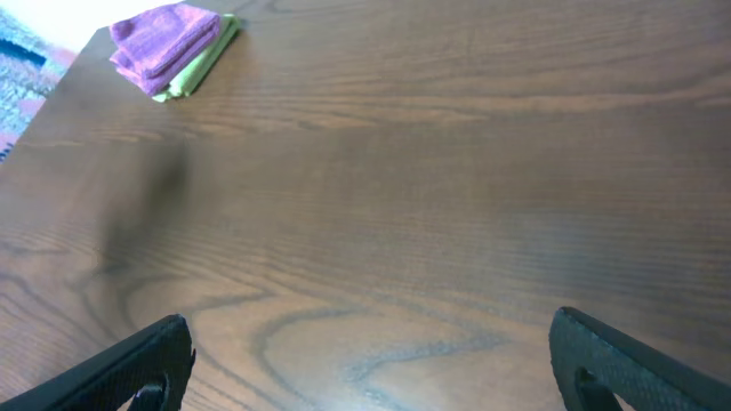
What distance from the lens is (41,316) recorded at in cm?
46.2

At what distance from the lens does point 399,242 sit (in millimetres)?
301

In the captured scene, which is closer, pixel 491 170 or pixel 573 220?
pixel 573 220

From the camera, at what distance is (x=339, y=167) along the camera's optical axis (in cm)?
36.3

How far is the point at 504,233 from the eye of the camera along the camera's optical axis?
0.881ft

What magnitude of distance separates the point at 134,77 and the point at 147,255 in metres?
0.278

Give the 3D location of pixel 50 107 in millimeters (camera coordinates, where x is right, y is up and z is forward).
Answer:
(-667, 206, 786)

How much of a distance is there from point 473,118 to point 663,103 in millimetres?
133

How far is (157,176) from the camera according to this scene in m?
0.492

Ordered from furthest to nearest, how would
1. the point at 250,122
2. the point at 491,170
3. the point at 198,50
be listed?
the point at 198,50 > the point at 250,122 > the point at 491,170

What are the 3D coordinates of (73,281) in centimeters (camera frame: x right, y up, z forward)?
(-36.7, -9.8, 46.6)

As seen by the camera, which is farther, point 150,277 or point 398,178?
point 150,277

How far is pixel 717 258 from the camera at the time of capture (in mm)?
211

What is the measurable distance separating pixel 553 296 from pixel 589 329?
7.09 inches

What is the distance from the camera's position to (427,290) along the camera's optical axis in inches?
10.76

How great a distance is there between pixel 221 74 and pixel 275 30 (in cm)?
10.3

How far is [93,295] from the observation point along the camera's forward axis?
1.435ft

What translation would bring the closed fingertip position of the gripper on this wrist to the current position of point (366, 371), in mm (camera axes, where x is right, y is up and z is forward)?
(3, -86, 172)

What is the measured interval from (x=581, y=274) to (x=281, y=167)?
0.957 feet

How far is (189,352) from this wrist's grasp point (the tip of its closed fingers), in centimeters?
4.7

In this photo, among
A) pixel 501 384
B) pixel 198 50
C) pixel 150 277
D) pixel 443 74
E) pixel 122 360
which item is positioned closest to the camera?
pixel 122 360

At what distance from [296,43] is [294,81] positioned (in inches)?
2.86

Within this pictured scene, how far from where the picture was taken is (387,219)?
0.315 m

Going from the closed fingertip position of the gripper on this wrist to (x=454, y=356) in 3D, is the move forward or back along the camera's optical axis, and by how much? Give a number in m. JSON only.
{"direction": "forward", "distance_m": 0.151}

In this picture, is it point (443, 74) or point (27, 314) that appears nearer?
point (443, 74)

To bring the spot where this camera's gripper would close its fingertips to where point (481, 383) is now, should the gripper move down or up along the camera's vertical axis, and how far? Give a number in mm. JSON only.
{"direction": "down", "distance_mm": 78}

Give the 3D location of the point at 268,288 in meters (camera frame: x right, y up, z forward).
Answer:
(-0.084, -0.076, 0.335)
